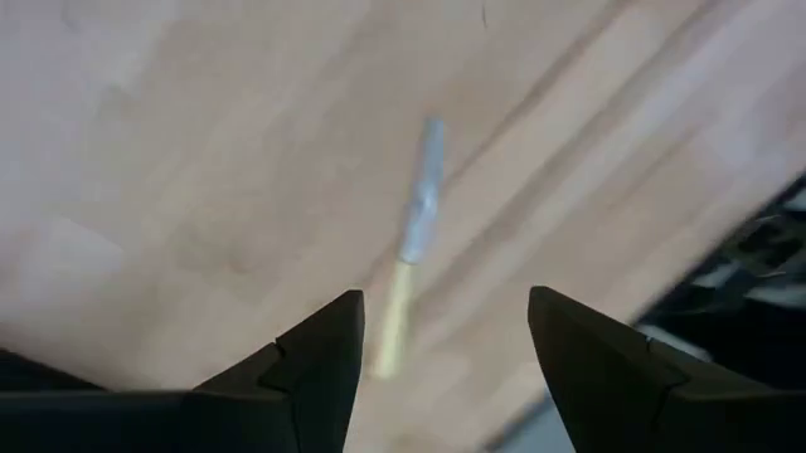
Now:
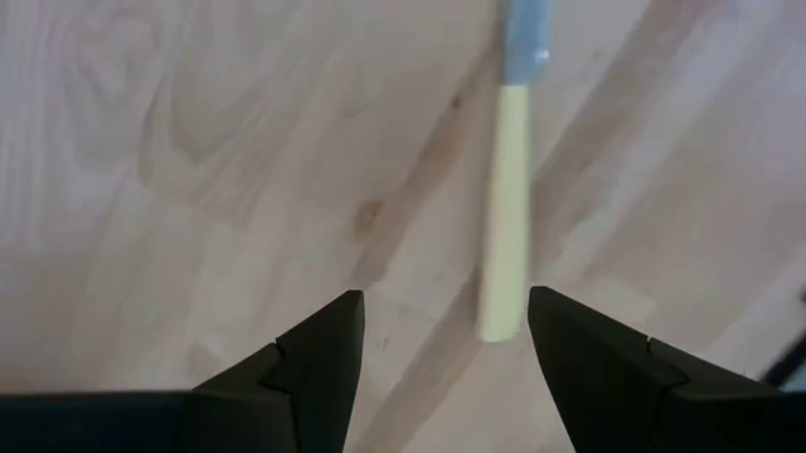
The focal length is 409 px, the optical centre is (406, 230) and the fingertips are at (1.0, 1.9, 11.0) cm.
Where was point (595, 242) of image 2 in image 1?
[438, 334]
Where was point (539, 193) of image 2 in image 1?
[413, 309]
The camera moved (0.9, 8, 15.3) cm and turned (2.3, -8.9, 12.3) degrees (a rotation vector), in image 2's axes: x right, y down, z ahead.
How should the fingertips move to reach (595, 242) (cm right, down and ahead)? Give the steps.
Same point in image 1: (438, 334)
Lens distortion: small
With the camera's turn undone = (438, 334) rotated by (-2.3, 8.9, -12.3) degrees = (528, 338)
Shift in y = 338 - 242 = 96 px
Pixels from centre = 338 - 230 = 108 px
Depth = (focal length * move down - pixels from centre * move ahead) / shift = (409 * 8 - 108 * 15.3) / 96 = (3272 - 1652.4) / 96 = 1619.6 / 96 = 16.9 cm
Right of the camera = (x - centre x) * depth / focal length = (595 - 406) * 16.9 / 409 = 7.8 cm
Down from the camera = (y - centre y) * depth / focal length = (242 - 230) * 16.9 / 409 = 0.5 cm
Offset = (right, down, depth) - fingertips = (7.8, 0.5, 16.9) - (1.0, 1.9, 11.0) = (6.8, -1.4, 5.9) cm
Is that point where the fingertips would close? no
